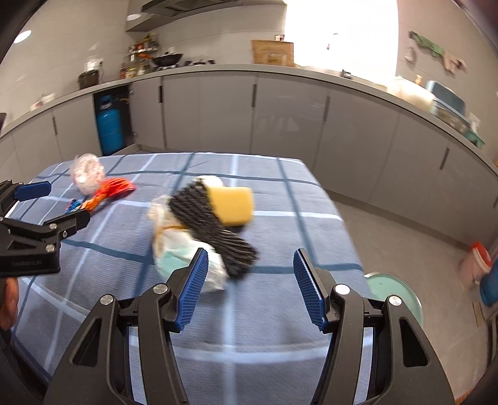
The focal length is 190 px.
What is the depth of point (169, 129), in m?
1.437
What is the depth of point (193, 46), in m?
1.431
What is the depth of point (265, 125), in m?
1.123
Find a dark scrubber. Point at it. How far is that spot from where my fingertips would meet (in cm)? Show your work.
Where the fingertips would meet: pixel (251, 257), depth ≈ 12.9 cm
Dark scrubber: pixel (190, 207), depth ≈ 20.5 cm
Forward = object depth − fingertip depth = 20.5 − 12.9 = 7.6 cm
Right of the fingertips ≈ -6.5 cm
Down from the fingertips ≈ -3.4 cm
Straight-line distance = √(forward² + right² + down²) = √(7.6² + (-6.5)² + (-3.4)²) = 10.6 cm
